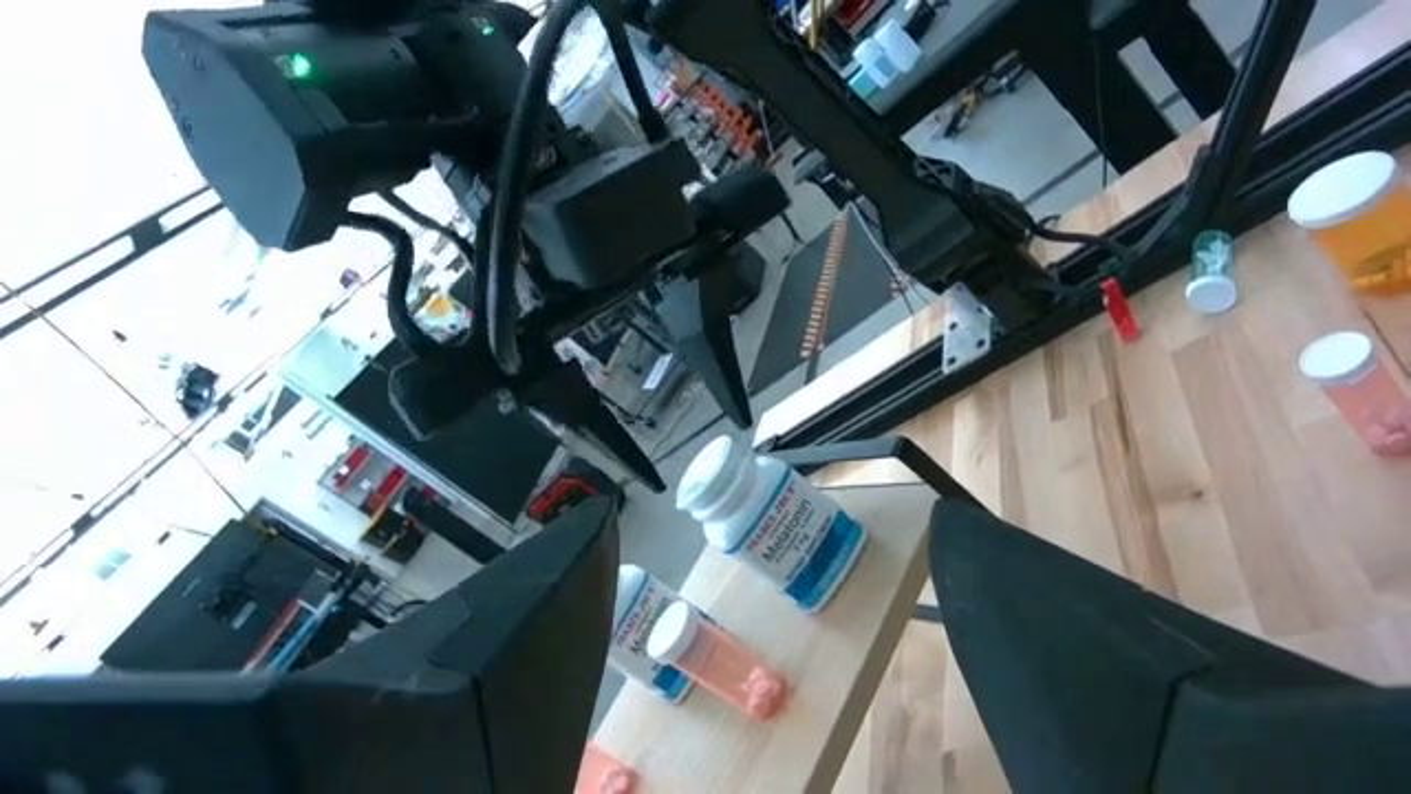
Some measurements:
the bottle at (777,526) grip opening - 1.9 inches
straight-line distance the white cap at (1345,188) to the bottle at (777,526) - 13.2 inches
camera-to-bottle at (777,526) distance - 12.9 inches
